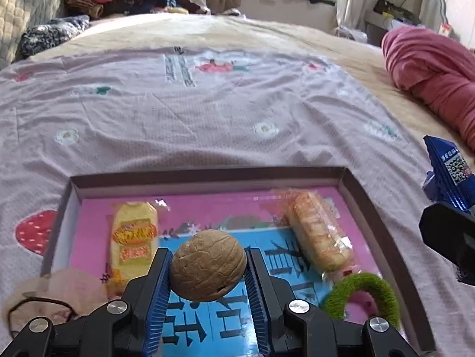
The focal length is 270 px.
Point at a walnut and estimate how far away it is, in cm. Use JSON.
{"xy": [207, 265], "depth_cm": 10.1}
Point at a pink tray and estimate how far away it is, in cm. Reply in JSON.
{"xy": [366, 212], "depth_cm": 24.9}
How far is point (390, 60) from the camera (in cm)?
64.6
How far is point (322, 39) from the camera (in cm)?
104.7
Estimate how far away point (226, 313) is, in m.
0.189
